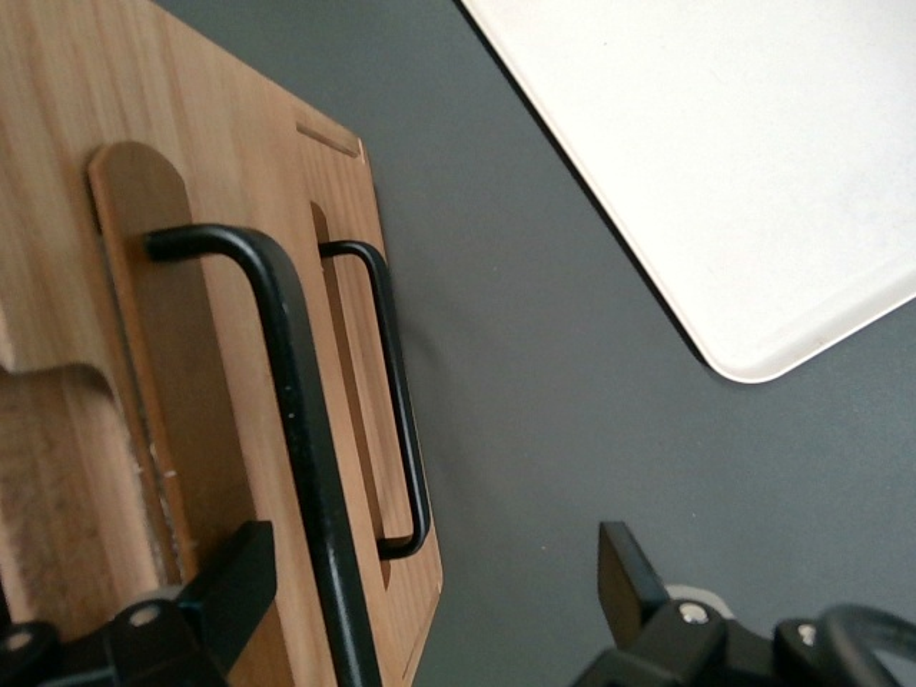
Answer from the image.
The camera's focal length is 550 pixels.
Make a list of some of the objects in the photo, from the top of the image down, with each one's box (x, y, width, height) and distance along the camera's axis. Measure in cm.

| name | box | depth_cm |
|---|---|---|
| white tray | [464, 0, 452, 382] | 35.6 |
| wooden cabinet | [0, 0, 441, 687] | 12.8 |

